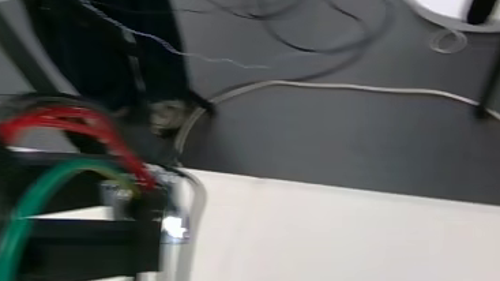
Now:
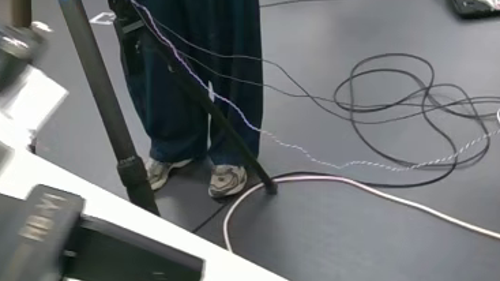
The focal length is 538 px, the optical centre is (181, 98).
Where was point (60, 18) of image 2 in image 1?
out of view
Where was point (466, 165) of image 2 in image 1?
[376, 37]
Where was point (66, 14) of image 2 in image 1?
out of view
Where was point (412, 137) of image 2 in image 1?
[324, 25]
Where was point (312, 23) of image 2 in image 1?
out of view
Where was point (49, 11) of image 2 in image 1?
out of view
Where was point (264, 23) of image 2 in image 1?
out of view
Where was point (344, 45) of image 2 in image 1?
out of view
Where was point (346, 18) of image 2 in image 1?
out of view
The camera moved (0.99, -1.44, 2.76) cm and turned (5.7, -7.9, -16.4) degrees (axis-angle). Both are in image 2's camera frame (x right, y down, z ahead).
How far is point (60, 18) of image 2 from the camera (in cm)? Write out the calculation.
In image 1: out of view, so can't triangulate
Estimated depth ≈ 369.1 cm
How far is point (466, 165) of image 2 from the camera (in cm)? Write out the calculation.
In image 1: (376, 37)
Lens distortion: small
With the camera's turn undone = (376, 37) rotated by (-5.7, 7.9, 16.4) degrees = (466, 160)
Disparity in y = 160 − 165 = -5 px, too small to triangulate
Estimated depth ≈ 165.3 cm
